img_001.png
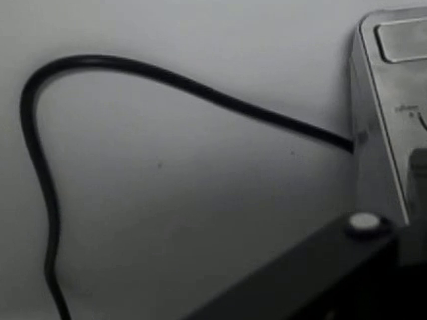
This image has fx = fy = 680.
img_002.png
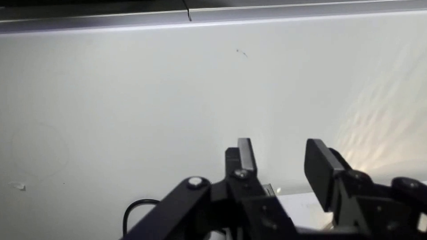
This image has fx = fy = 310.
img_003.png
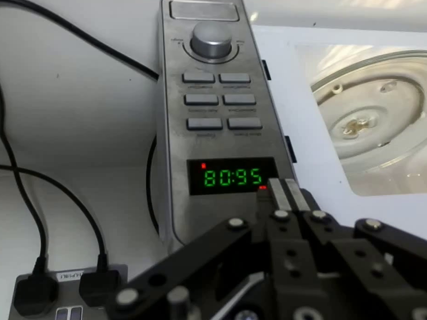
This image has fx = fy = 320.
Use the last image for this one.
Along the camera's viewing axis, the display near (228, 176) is 188 mm out.
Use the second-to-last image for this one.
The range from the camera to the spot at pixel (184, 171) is 506 mm.
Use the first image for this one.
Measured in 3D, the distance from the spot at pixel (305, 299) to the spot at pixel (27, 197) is 363 mm.
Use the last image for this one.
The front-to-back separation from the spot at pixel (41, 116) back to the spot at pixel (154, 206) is 90 mm.
